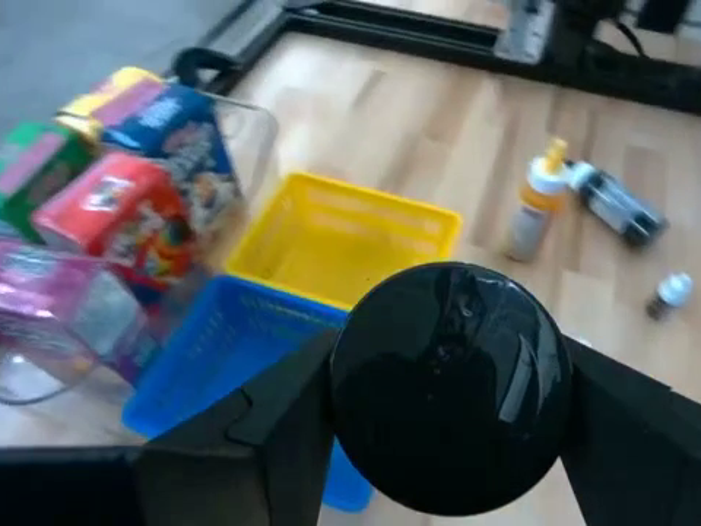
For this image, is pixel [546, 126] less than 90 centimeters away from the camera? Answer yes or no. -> Yes.
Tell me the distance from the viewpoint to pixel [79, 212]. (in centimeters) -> I'd estimate 29.0 centimeters.
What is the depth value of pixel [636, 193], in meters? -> It's 0.448 meters away.
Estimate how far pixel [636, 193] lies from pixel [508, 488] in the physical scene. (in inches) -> The distance is about 18.4 inches.
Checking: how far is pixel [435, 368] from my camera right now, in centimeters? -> It's roughly 8.0 centimeters from the lens.
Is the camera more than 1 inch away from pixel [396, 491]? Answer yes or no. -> Yes.
